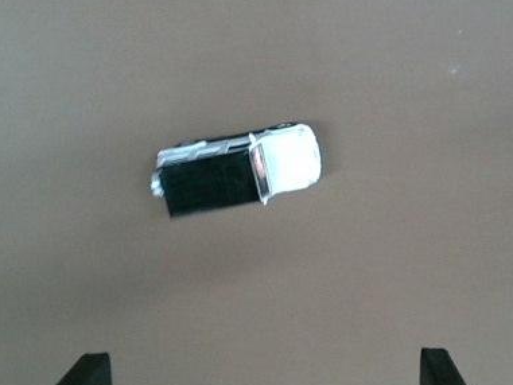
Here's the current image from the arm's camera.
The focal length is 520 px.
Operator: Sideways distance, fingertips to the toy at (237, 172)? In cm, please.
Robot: Left by 4.0 cm.
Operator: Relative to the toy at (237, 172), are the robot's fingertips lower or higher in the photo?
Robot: Lower.
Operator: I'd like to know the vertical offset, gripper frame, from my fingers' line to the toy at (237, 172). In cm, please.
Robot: Up by 3.4 cm.
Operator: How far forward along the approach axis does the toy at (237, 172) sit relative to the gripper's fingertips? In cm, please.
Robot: 24.4 cm.
